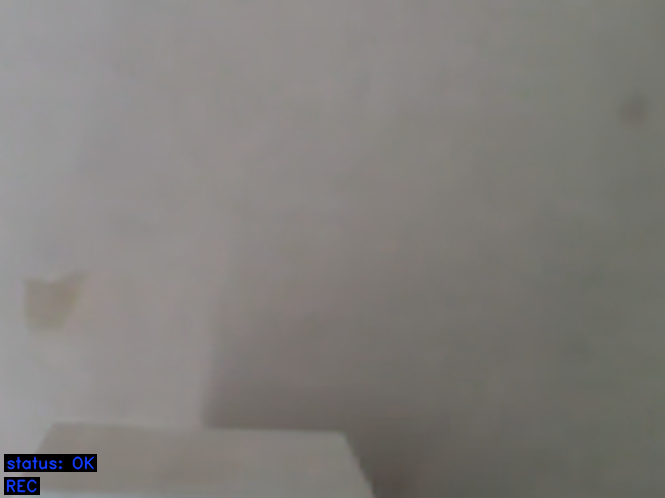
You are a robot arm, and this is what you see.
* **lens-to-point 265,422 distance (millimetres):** 317
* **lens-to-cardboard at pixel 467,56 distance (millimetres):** 314
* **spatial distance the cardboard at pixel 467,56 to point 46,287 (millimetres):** 104
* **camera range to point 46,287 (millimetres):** 314
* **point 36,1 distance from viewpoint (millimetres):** 310
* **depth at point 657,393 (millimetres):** 322
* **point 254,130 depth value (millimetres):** 313
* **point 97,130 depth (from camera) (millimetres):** 312
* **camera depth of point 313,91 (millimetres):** 313
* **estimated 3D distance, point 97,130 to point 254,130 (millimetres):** 34
